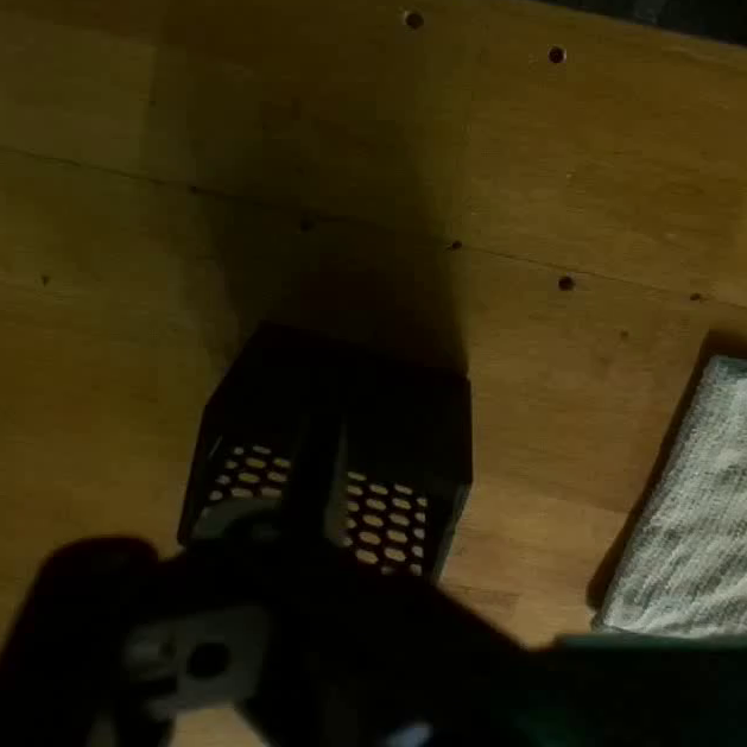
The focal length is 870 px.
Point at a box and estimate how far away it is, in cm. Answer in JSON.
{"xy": [398, 404], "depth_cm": 48.7}
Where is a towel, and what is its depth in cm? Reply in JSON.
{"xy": [723, 521], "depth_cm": 56.9}
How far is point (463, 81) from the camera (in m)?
0.48
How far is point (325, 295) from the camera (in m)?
0.53
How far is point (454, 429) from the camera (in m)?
0.48
